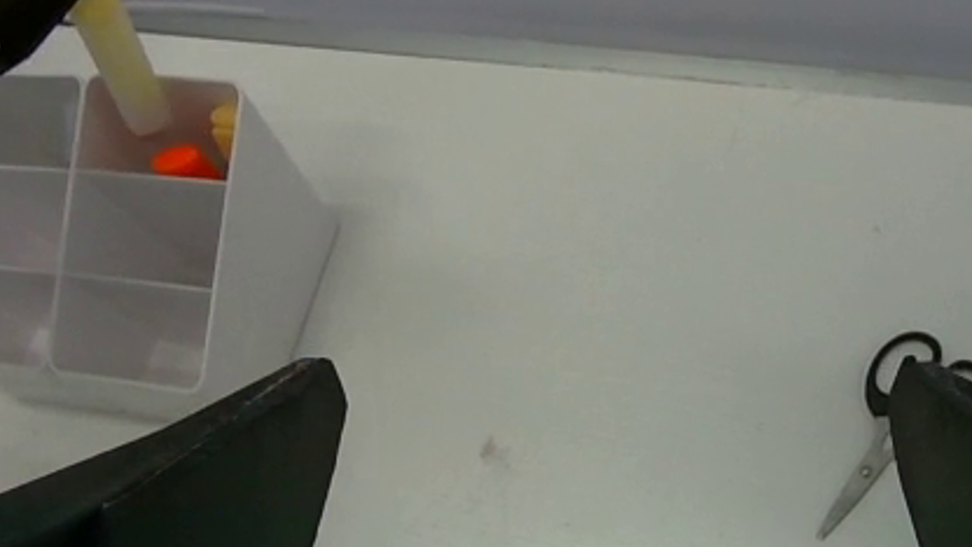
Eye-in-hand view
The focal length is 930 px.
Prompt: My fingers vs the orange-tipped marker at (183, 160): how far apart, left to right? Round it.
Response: left 9 inches

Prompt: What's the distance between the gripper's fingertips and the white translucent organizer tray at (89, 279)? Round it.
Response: 17 inches

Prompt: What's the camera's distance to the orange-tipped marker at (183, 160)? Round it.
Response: 19 inches

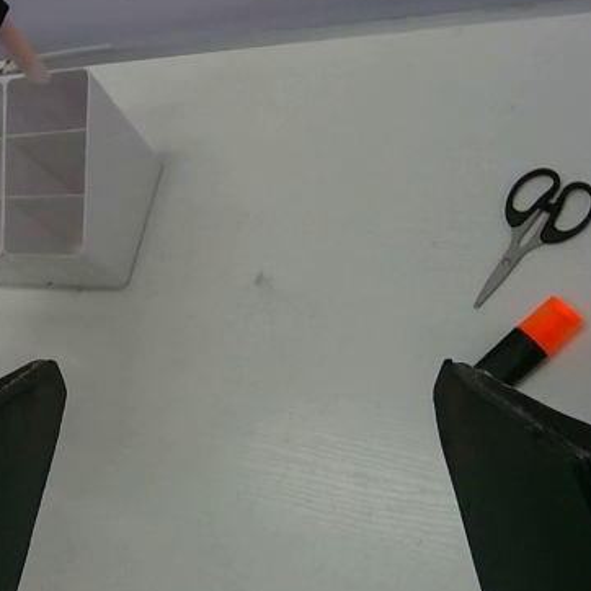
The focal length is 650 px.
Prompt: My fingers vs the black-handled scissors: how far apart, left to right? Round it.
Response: right 9 inches

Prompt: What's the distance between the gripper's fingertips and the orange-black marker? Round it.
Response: 13 inches

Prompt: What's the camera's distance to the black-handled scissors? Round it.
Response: 18 inches

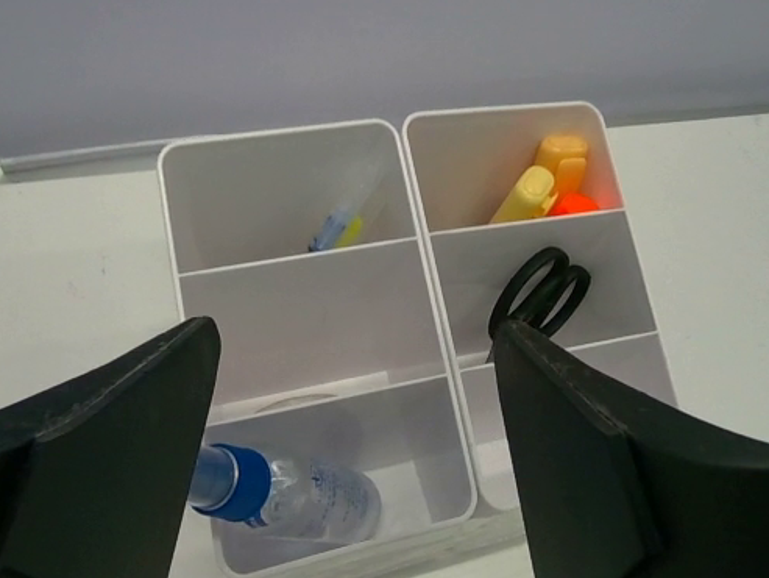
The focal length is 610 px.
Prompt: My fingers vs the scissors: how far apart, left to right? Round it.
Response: right 3 inches

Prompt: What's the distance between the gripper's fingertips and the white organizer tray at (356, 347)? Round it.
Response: 6 inches

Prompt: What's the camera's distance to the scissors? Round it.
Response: 11 inches

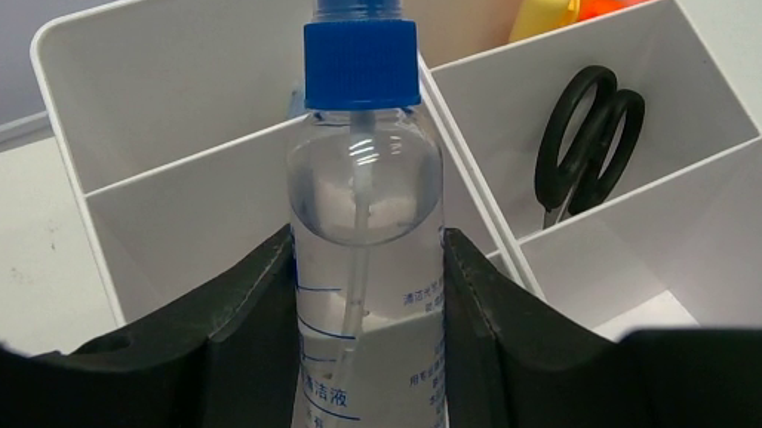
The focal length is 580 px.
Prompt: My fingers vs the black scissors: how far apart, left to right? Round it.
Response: right 3 inches

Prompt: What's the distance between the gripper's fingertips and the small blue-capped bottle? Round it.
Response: 2 inches

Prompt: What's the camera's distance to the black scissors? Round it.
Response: 8 inches

